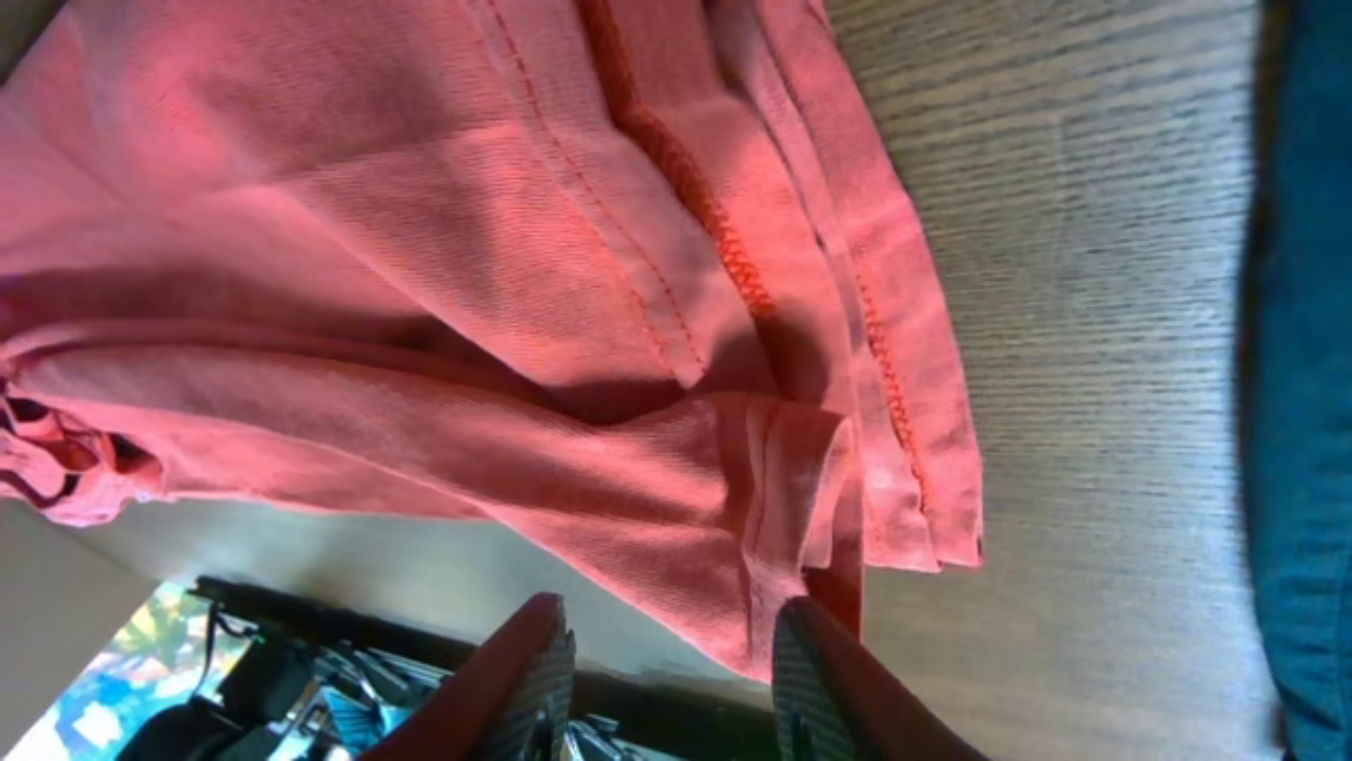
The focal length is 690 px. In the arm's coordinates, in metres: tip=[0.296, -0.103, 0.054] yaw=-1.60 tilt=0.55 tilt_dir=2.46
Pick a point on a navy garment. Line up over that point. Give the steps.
Navy garment: pixel (1298, 415)
Where the gripper would land: (753, 415)
Offset right in the picture ≈ 0.078 m
Offset up in the picture ≈ 0.014 m
Picture right, in the arm's axes = (cos(yaw), sin(yaw)) = (cos(-1.60), sin(-1.60)) = (-0.029, -1.000)
Picture up, in the arm's axes = (-sin(yaw), cos(yaw)) = (1.000, -0.029)
Move = offset right × picture right + offset up × picture up = 0.078 × (-0.029, -1.000) + 0.014 × (1.000, -0.029) = (0.012, -0.078) m
New position = tip + move = (0.296, -0.103) + (0.012, -0.078) = (0.308, -0.181) m
Length of the move = √(0.012² + (-0.078)²) = 0.079 m
Lined up before the move (within 0.02 m)? 0.079 ≥ 0.02, so no
